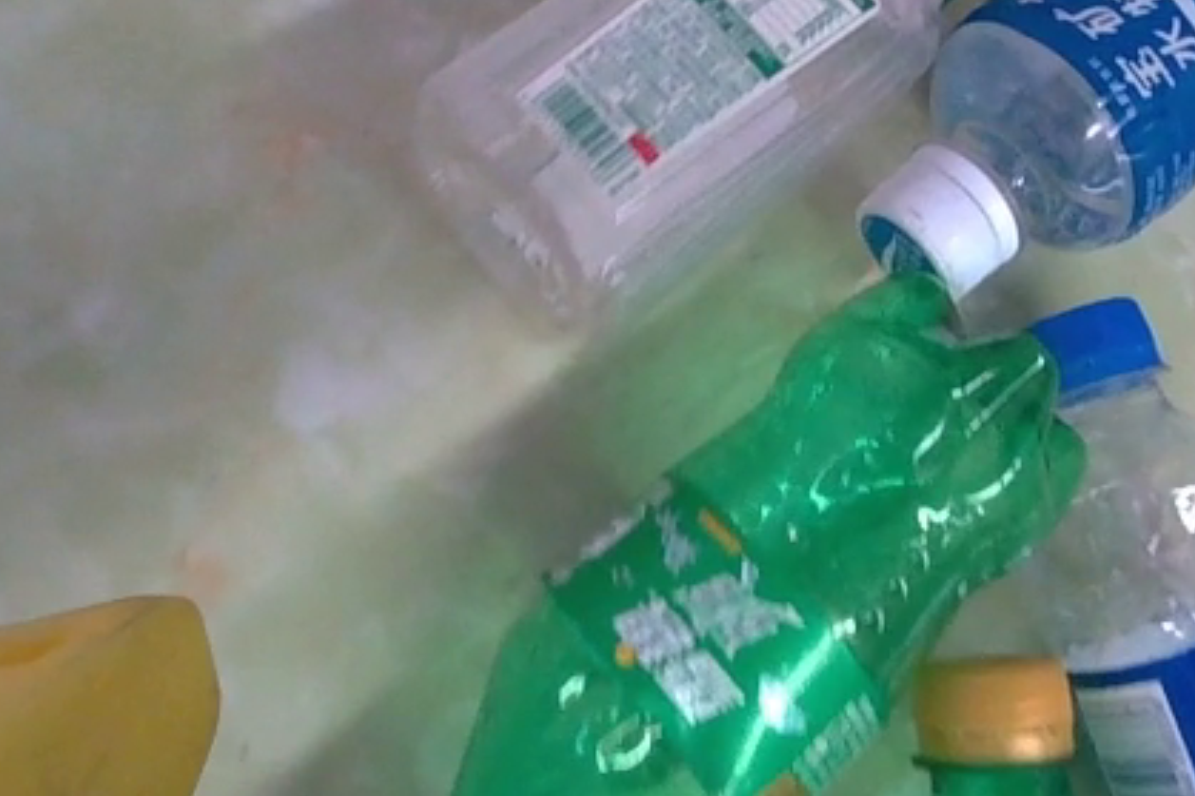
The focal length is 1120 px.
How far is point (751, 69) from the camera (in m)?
0.210
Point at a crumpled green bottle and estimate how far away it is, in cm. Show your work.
Location: (782, 609)
Edges: (627, 521), (853, 755)
Apparent size = sqrt((853 - 627)^2 + (755 - 521)^2) = 325 px
Actual size ≈ 5.5 cm
Distance = focal length * actual size / apparent size = 1120 * 5.5 / 325 = 19.0 cm
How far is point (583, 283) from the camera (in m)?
0.208
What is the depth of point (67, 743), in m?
0.073
